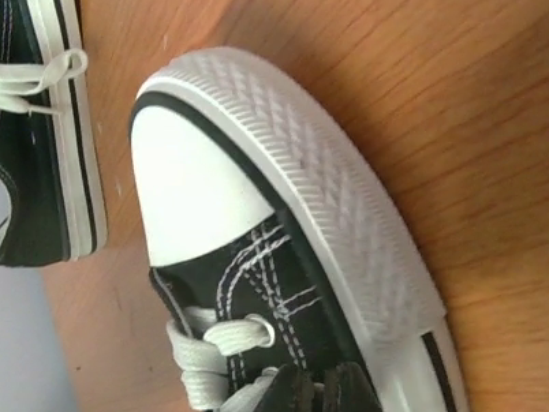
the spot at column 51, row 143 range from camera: 0.329 m.
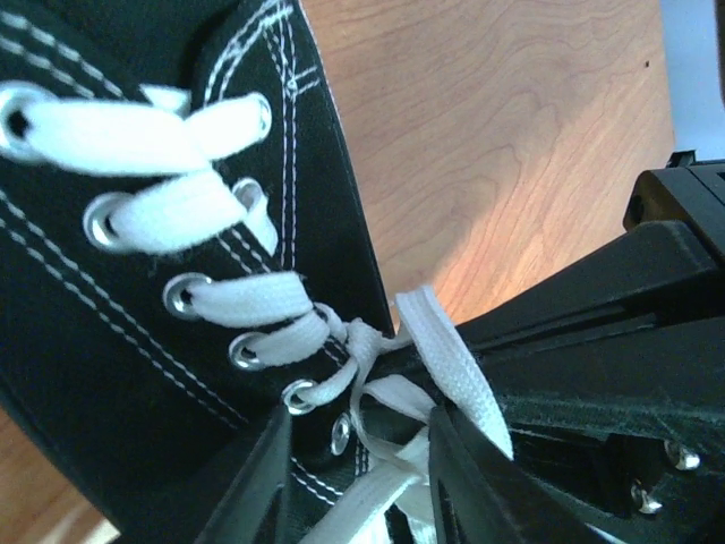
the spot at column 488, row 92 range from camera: 0.207 m.
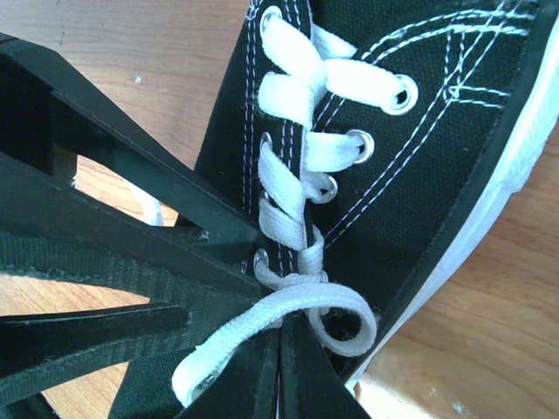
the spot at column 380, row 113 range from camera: 0.085 m.
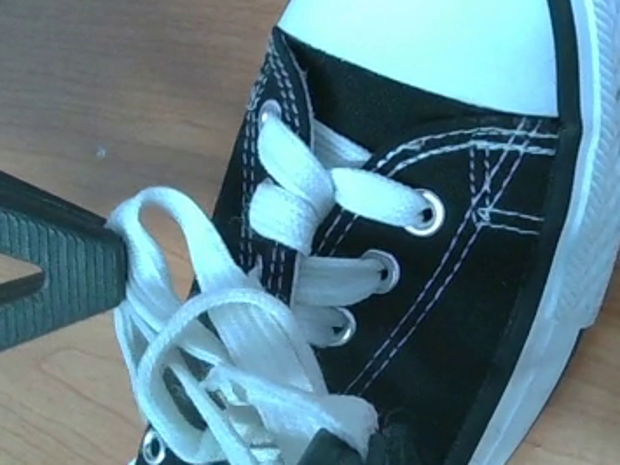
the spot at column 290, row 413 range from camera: 0.105 m.
